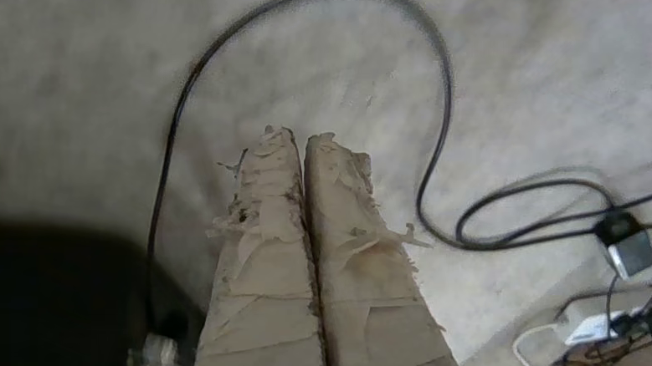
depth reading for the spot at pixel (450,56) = 19.8 in
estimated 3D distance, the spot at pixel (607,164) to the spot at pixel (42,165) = 24.2 in
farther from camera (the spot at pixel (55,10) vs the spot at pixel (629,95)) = the spot at pixel (629,95)
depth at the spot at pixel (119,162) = 18.4 in
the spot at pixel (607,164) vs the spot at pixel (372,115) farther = the spot at pixel (607,164)
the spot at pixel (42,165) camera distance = 17.5 in
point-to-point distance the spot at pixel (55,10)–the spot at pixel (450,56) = 13.2 in
